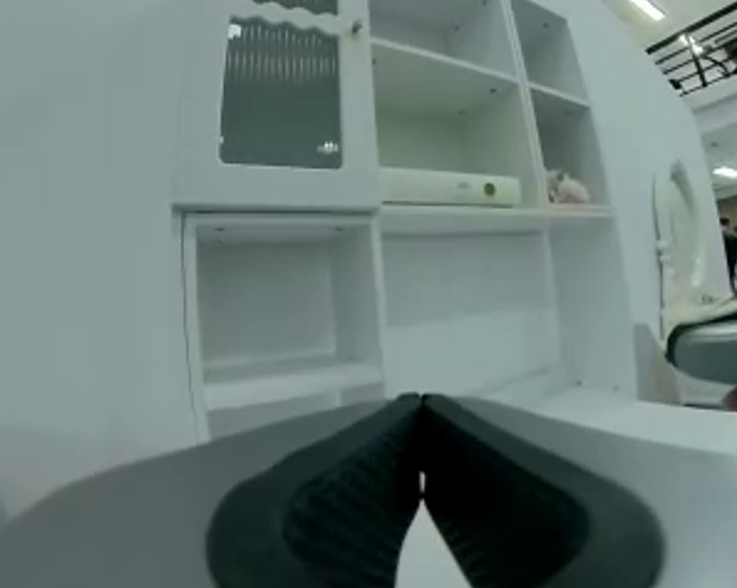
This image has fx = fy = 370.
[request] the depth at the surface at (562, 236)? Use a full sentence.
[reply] In this image, the depth of the surface at (562, 236) is roughly 989 mm.
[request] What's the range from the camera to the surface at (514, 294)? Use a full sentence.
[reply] The z-distance from the camera to the surface at (514, 294) is 978 mm.
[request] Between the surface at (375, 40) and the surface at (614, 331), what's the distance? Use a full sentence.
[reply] A straight line from the surface at (375, 40) to the surface at (614, 331) would be 908 mm long.
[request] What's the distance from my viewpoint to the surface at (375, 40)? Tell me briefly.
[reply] The depth of the surface at (375, 40) is 554 mm.
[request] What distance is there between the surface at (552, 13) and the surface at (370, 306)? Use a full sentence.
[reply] The Euclidean distance from the surface at (552, 13) to the surface at (370, 306) measures 953 mm.
